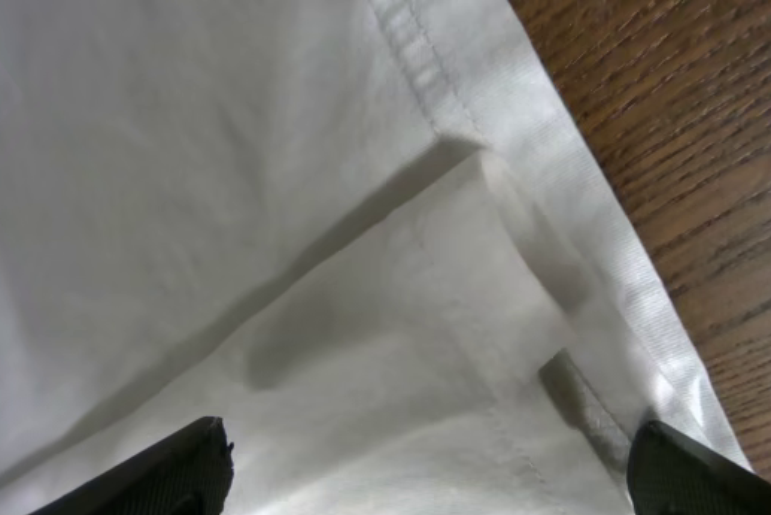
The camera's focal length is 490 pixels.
Does reaching the cloth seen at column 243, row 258 mean moving the hand left or right?
left
Would the hand remain short of the cloth following a 3 inches forward move along its axis?
no
